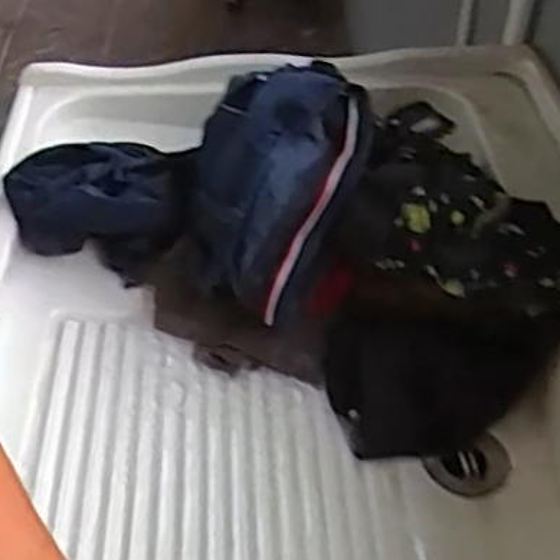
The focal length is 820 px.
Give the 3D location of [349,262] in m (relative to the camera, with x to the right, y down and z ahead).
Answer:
(0.052, -0.014, 0.626)

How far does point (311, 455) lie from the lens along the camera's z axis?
63.2 centimetres

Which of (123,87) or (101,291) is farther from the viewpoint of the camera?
(123,87)

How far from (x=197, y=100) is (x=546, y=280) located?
1.399 feet

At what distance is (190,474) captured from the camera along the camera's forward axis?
1.982 feet

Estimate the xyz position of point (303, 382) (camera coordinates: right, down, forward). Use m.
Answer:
(0.018, 0.081, 0.667)

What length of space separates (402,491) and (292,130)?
287mm

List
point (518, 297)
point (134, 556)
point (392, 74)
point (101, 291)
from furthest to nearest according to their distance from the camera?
point (392, 74) > point (101, 291) > point (518, 297) > point (134, 556)

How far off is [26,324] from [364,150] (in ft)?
1.02

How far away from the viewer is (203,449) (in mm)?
619

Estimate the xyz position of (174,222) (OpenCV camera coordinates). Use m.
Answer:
(-0.087, -0.048, 0.672)

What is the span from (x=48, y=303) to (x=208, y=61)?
340 mm

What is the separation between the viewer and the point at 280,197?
2.073 ft

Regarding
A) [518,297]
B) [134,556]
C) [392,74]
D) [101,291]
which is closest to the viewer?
[134,556]

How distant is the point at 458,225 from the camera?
611mm

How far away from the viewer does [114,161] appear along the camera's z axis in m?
0.73

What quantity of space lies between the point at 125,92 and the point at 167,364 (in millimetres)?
352

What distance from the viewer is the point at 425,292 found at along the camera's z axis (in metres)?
0.63

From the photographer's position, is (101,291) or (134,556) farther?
(101,291)

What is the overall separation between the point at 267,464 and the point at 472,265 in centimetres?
21.4

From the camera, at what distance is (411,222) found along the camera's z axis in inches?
24.19

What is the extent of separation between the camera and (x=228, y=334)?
0.67m
